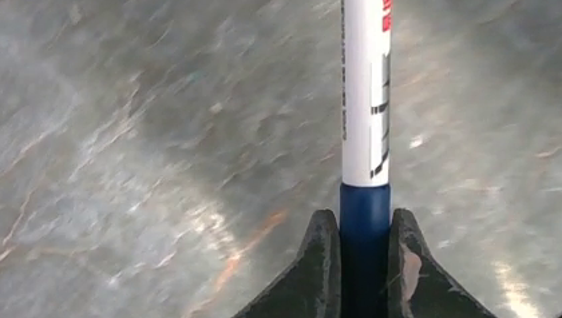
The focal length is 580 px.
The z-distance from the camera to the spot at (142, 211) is 29 centimeters.
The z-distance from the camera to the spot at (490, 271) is 34 centimeters.
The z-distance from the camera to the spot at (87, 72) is 27 centimeters.
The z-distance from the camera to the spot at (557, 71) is 31 centimeters.
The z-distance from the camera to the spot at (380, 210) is 12 centimeters.
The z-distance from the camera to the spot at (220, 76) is 28 centimeters.
